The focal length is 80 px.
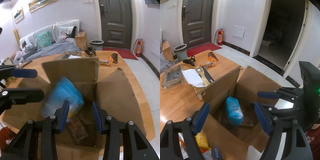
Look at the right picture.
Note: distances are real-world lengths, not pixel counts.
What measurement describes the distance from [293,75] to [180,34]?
2518mm

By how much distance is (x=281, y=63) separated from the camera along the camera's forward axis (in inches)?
75.69

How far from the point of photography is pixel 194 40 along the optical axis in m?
1.569

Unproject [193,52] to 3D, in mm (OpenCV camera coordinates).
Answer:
(-1135, -715, 1523)

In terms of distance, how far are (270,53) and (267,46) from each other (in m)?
0.888

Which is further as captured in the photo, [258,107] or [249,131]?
[249,131]

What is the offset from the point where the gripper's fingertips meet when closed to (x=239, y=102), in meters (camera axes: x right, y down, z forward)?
(0.013, 0.051, 0.174)

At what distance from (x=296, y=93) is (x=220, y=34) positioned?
2.108 metres

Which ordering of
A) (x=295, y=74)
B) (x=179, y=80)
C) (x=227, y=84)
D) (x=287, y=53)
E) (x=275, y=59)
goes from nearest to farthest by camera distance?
(x=227, y=84)
(x=179, y=80)
(x=295, y=74)
(x=275, y=59)
(x=287, y=53)

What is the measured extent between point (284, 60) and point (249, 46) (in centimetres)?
131.3

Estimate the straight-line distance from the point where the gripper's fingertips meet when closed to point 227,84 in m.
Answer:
0.091

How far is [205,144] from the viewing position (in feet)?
0.546

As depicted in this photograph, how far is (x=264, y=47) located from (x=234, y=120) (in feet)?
9.728

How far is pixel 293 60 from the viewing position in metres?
1.112

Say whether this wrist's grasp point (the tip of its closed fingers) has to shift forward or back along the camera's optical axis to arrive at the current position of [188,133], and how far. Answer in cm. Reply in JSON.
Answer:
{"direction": "back", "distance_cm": 8.5}

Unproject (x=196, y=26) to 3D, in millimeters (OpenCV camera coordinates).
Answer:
(-1074, -1438, 1353)

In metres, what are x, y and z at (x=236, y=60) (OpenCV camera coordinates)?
(-0.063, -0.392, 1.514)

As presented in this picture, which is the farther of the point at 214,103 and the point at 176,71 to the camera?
the point at 176,71

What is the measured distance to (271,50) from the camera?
98.09 inches

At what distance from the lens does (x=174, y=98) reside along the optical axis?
26.5 centimetres

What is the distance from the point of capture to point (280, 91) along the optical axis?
0.592ft

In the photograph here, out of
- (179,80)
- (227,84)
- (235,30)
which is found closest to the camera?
(227,84)

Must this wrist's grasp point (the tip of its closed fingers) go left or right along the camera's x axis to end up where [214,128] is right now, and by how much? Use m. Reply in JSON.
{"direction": "left", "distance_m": 0.039}

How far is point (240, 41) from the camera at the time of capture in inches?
66.74

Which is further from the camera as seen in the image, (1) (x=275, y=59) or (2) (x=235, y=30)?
(1) (x=275, y=59)

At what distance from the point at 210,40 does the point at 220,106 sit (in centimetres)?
239.2

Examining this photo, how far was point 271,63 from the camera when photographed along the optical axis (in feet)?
5.750
